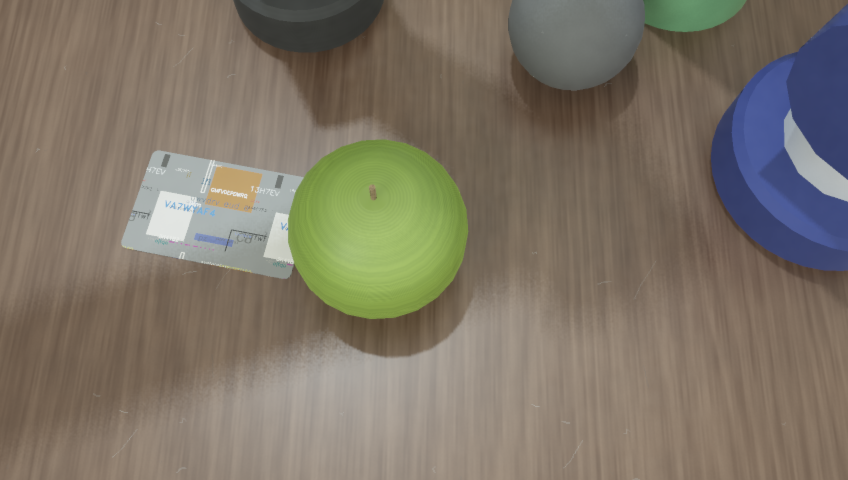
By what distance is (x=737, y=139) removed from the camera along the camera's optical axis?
0.351m

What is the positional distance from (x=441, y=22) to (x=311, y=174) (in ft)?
0.477

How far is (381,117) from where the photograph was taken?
15.36 inches

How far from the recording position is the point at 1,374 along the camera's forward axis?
0.345 m

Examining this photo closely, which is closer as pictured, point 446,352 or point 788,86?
point 788,86

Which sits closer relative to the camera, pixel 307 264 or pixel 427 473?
pixel 307 264

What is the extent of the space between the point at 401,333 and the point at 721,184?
0.571ft

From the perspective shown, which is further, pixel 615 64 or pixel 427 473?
pixel 615 64

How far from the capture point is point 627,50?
35.3cm

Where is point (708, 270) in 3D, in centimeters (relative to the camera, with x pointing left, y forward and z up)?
(-13.9, 36.3, -1.5)

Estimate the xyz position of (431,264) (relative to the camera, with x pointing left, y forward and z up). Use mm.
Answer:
(-3, 302, -10)

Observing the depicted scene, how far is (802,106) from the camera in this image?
0.295 metres

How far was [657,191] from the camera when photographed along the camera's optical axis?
37.7cm

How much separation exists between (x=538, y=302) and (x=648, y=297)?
5.3cm

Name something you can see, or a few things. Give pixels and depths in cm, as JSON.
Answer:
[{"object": "card", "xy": [214, 214], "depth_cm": 37.1}]

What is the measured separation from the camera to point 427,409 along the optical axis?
1.117 feet

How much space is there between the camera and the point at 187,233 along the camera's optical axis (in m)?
0.367

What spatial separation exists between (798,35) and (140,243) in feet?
1.201
